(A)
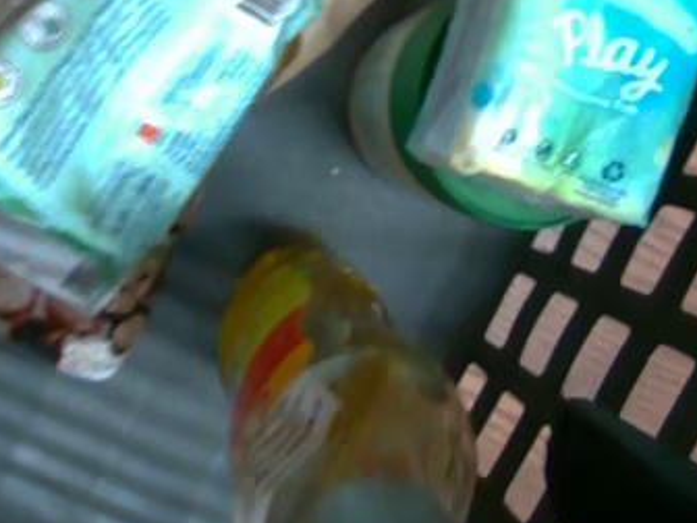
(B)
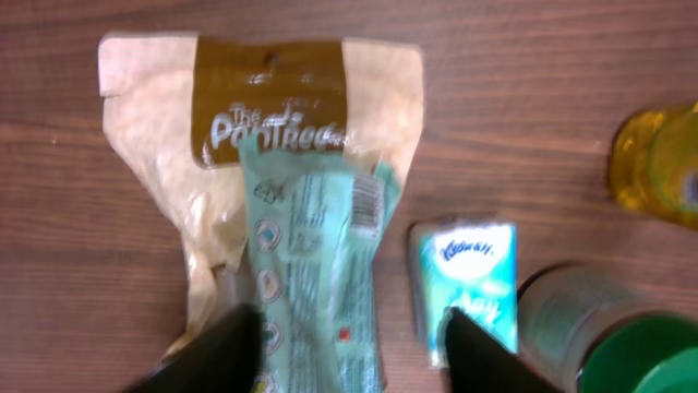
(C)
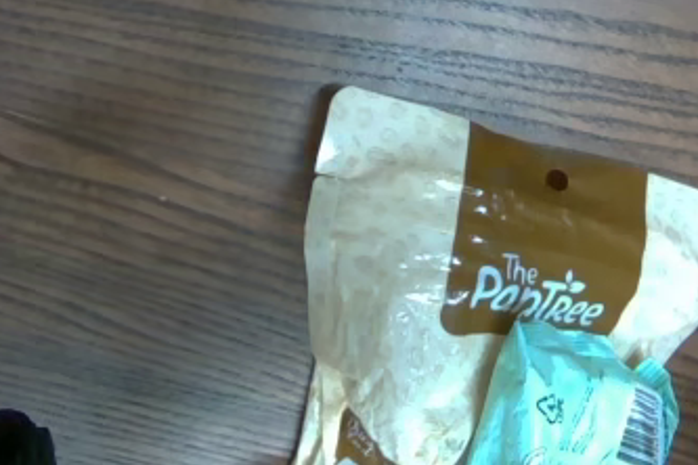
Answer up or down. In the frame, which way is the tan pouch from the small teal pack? up
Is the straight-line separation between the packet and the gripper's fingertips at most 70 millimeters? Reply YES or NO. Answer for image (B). NO
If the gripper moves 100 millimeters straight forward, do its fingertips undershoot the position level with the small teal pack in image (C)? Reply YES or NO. NO
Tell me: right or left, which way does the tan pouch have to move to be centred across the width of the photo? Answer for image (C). left
